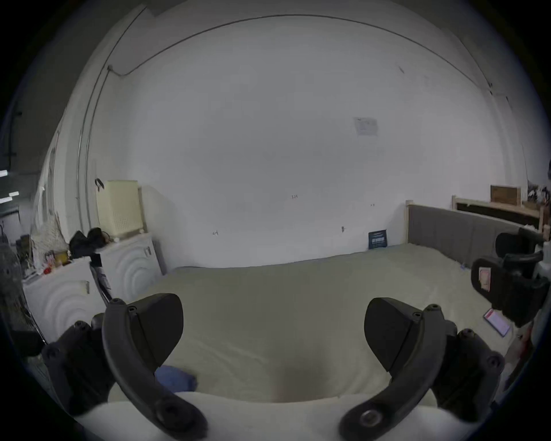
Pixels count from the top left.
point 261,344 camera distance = 443mm.
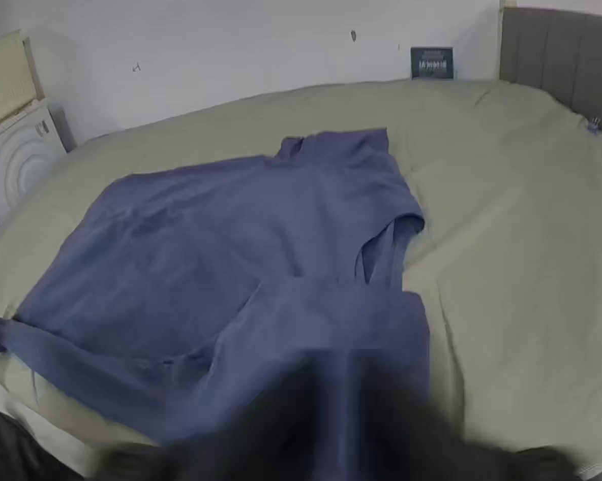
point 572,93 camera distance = 431mm.
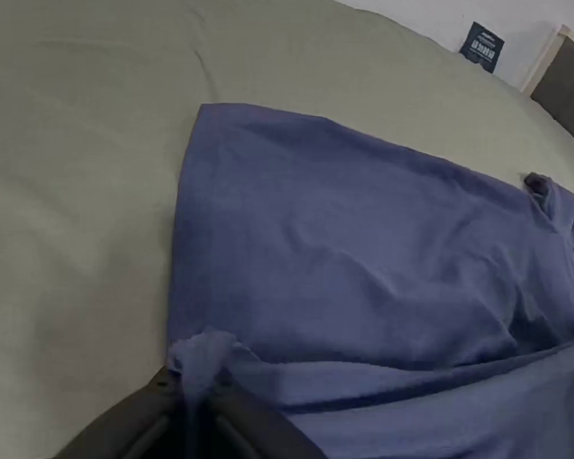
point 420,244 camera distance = 228mm.
